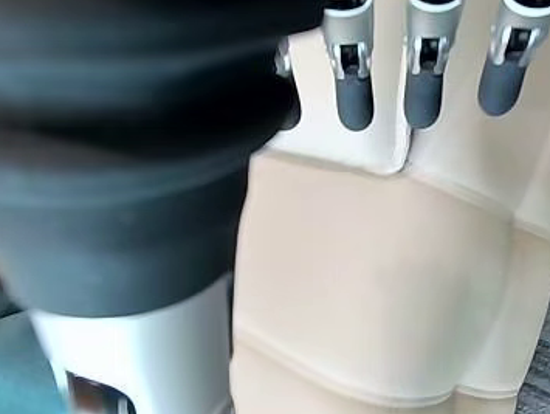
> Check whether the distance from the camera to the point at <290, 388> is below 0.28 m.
No.
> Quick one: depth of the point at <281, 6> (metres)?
0.062 m.
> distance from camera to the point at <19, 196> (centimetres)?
6.1 cm.
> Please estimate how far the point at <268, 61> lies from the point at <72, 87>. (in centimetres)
2.5 cm.
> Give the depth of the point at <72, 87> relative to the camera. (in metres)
0.056 m.
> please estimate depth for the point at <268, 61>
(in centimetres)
6.7 cm.
